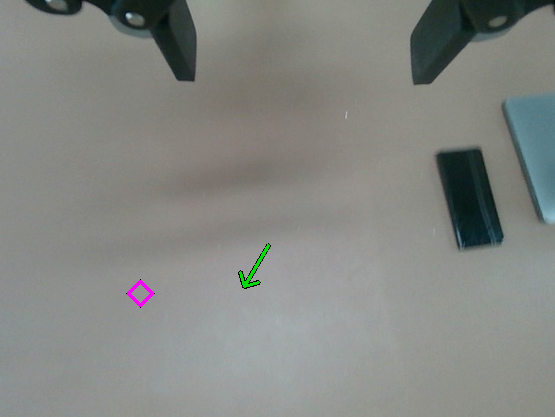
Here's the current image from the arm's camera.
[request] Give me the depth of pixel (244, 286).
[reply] 52.0 cm
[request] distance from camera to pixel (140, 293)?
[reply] 50.8 cm
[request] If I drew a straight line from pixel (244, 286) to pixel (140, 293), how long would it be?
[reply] 14.5 cm
